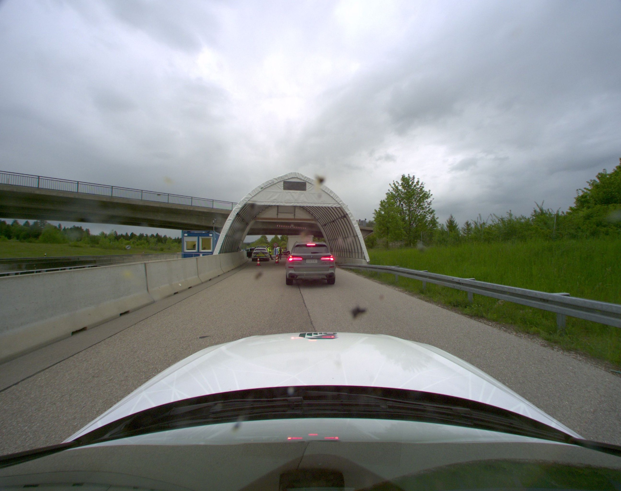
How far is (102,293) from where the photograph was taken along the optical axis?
5.08m

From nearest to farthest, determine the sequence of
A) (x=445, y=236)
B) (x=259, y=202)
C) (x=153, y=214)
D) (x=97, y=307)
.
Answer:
(x=97, y=307), (x=259, y=202), (x=445, y=236), (x=153, y=214)

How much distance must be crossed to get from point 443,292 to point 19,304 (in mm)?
8841

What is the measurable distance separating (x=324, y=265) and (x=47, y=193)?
28.7 metres

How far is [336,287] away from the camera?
862cm

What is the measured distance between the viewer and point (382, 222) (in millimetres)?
25955

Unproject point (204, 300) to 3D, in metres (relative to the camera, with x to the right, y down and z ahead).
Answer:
(-3.20, 1.61, 6.76)

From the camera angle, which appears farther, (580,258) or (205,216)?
(205,216)

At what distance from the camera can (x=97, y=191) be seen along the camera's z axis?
2366 centimetres

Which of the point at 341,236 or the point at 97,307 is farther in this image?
the point at 341,236

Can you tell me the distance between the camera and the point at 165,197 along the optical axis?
2707 centimetres

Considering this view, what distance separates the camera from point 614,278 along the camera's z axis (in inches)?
206

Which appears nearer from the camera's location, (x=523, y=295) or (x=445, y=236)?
(x=523, y=295)

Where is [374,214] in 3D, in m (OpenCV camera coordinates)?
(7.13, -3.52, 27.83)

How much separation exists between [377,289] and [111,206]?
30637mm

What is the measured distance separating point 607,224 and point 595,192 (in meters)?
5.01

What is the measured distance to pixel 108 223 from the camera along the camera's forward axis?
33.2m

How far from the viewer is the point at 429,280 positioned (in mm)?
7154

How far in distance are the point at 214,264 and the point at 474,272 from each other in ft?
38.6

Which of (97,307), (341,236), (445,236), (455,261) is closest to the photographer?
(97,307)

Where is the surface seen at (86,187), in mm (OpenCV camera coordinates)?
(-22746, -5536, 23135)

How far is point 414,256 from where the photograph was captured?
13.7m

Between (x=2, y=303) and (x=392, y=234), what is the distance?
87.4ft
